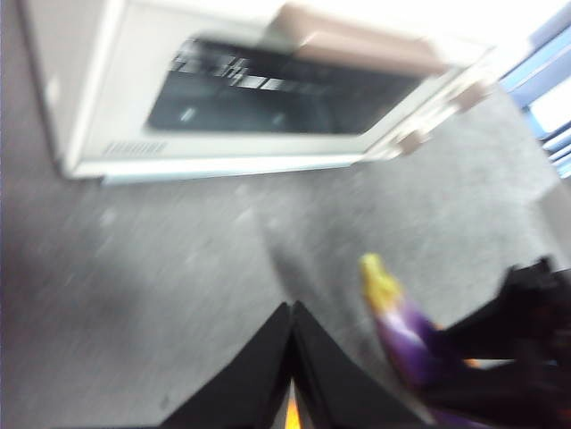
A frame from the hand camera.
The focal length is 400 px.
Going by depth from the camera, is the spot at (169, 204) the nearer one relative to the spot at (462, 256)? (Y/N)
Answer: Y
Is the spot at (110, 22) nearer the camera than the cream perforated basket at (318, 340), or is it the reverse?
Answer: I can't spot any cream perforated basket.
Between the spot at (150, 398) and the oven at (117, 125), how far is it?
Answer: 179 mm
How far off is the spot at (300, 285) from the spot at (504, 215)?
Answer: 445 mm
